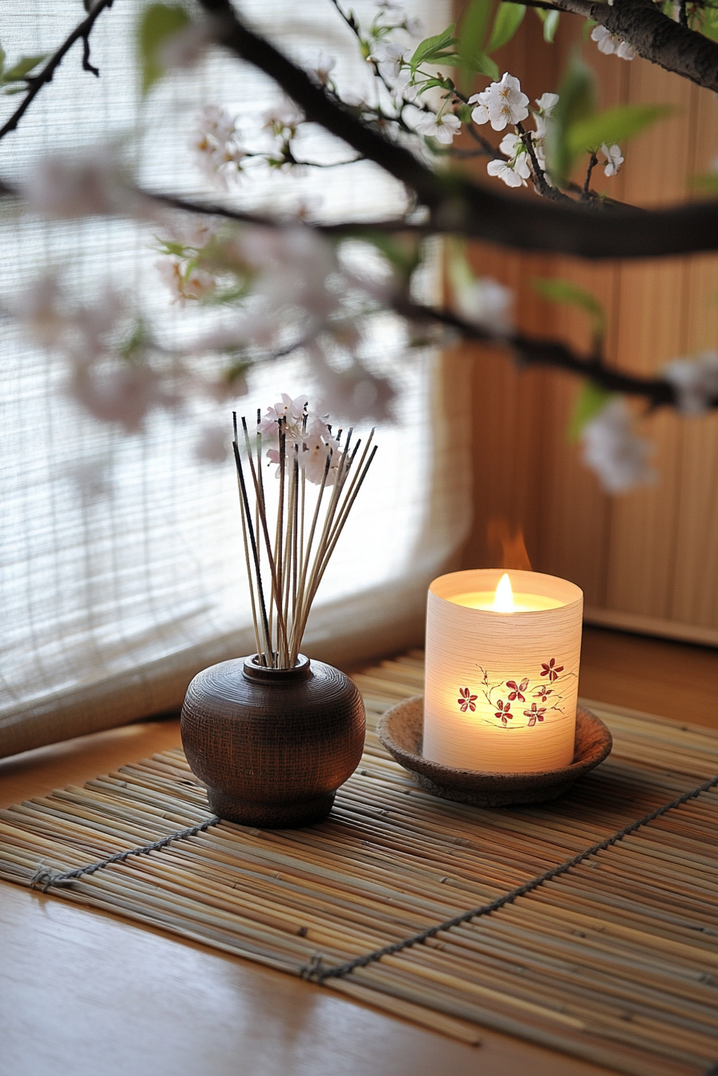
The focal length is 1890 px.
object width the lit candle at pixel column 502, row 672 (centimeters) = 7.7
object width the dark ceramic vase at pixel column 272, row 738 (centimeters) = 8.9
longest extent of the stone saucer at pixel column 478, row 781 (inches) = 4.4
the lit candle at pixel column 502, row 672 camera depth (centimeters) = 96.2
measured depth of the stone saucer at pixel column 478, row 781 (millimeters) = 953
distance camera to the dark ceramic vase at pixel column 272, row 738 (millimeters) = 924
